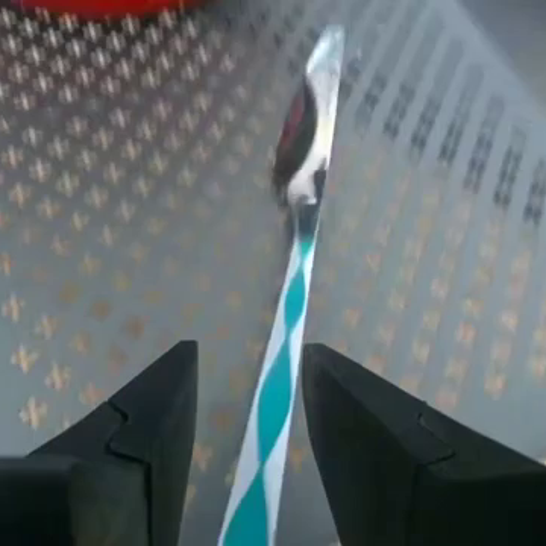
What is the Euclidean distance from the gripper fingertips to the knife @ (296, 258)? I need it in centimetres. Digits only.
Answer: 5.6
